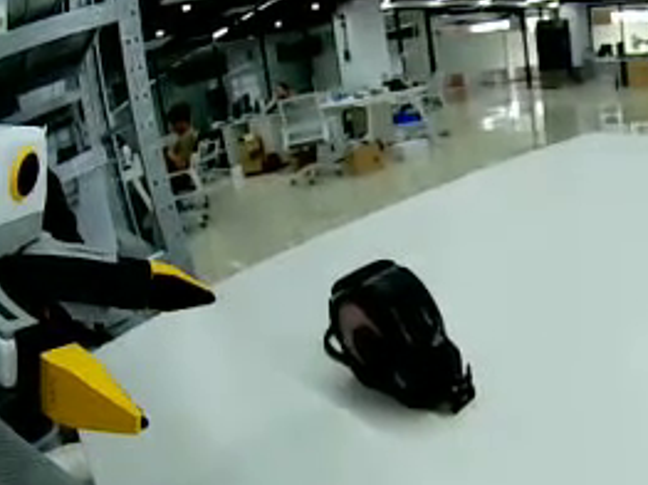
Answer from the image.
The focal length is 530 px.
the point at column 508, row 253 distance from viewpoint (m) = 0.52
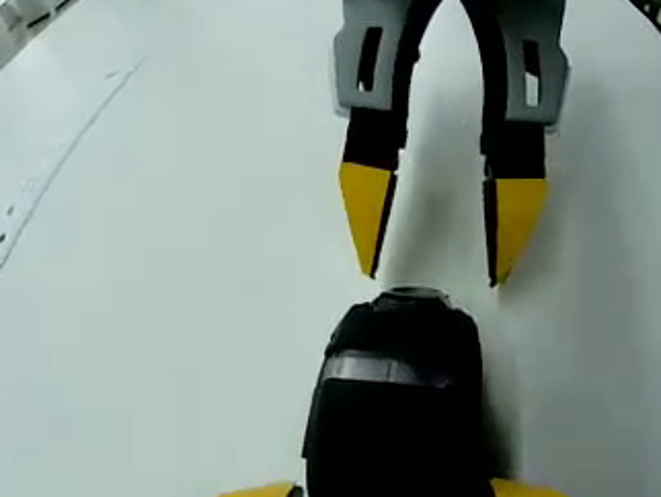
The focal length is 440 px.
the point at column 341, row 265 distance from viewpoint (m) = 0.23
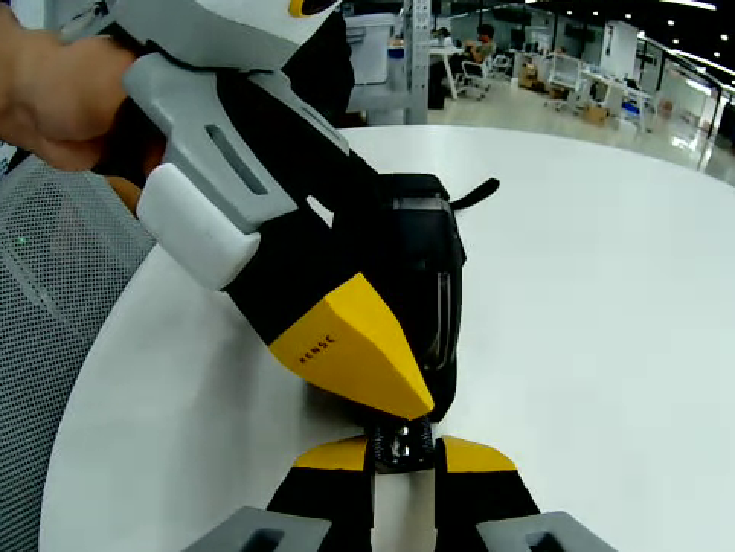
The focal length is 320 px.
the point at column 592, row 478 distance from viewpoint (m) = 0.10
